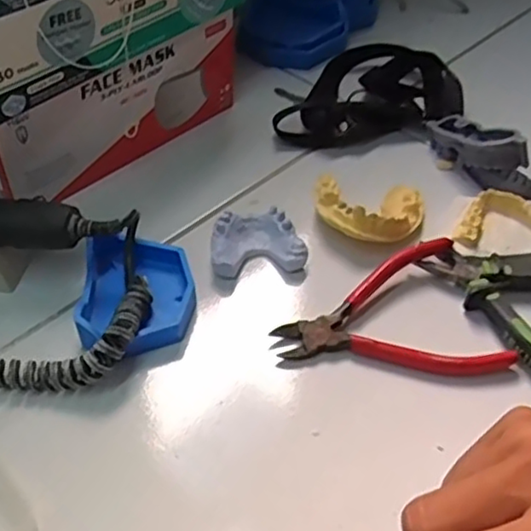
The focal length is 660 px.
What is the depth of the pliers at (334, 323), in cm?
37.2
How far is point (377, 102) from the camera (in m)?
0.517
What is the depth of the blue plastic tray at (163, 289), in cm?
38.4
